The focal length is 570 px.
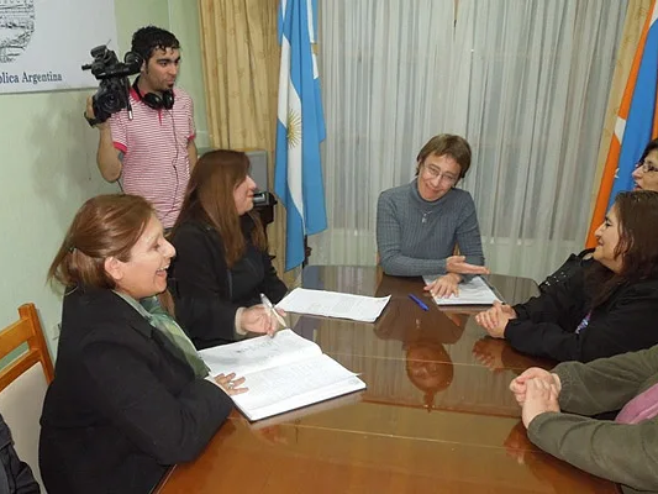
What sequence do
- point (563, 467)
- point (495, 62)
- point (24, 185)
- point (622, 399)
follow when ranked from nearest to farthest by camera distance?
point (563, 467), point (622, 399), point (24, 185), point (495, 62)

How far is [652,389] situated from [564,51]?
7.65 feet

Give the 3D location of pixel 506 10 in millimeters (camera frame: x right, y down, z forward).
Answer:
(931, -1238, 2958)

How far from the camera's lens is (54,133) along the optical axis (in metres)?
2.33

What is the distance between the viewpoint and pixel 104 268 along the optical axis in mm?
1232

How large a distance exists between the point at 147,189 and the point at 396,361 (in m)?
1.60

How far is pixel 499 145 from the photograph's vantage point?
10.4 feet

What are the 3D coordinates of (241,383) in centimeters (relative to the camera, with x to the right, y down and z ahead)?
(-20, 30, 127)

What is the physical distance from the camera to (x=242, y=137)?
130 inches

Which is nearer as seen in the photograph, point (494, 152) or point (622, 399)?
point (622, 399)

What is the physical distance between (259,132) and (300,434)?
2452 mm

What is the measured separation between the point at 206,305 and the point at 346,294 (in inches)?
18.0

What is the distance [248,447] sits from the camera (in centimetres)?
106

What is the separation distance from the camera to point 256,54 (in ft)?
10.4

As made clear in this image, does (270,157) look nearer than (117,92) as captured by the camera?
No

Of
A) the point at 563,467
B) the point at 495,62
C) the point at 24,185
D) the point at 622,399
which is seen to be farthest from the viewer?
the point at 495,62

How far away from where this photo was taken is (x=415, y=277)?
208cm

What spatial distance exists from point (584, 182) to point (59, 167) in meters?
2.68

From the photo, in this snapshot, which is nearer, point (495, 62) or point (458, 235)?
point (458, 235)

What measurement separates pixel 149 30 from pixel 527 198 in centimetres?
216

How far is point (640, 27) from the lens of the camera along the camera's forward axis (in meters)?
2.81

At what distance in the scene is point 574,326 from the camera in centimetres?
170

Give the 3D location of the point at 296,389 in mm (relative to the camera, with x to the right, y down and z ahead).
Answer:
(-70, 310, 1235)
